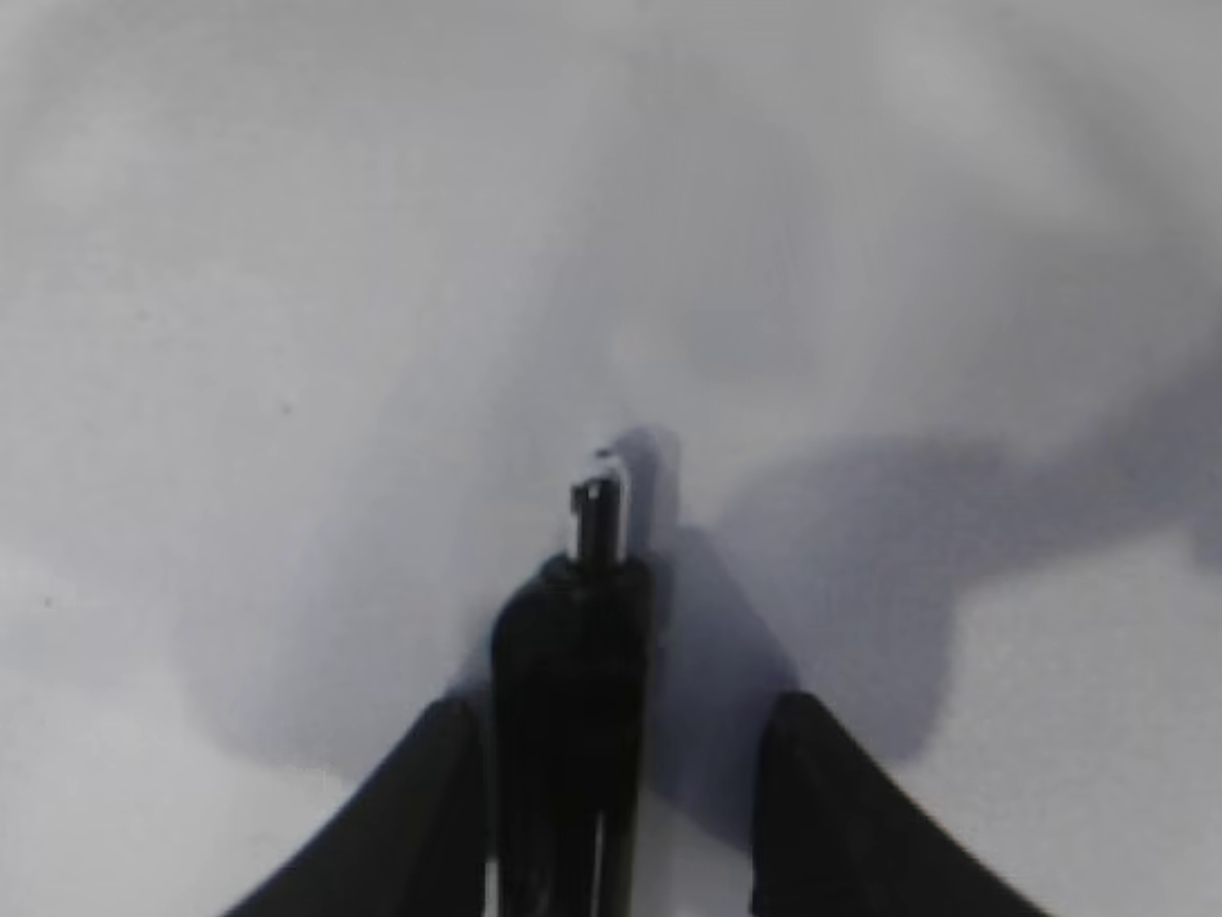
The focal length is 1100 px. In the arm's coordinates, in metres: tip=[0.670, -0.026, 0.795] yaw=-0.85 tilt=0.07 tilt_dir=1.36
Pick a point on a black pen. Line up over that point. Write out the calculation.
Black pen: pixel (571, 790)
Where the gripper would land: (613, 727)
Offset right in the image ≈ -0.004 m
Offset up in the image ≈ 0.000 m
Image right, in the arm's axes = (cos(yaw), sin(yaw)) = (cos(-0.85), sin(-0.85)) = (0.660, -0.751)
Image up, in the arm's axes = (-sin(yaw), cos(yaw)) = (0.751, 0.660)
Move = offset right · image right + offset up · image up = -0.004 · (0.660, -0.751) + 0.000 · (0.751, 0.660) = (-0.003, 0.003) m
Target = tip + move = (0.670, -0.026) + (-0.003, 0.003) = (0.667, -0.023) m
Distance to move = √((-0.003)² + 0.003²) = 0.004 m
Lined up to begin with (within 0.02 m)? 0.004 < 0.02, so yes
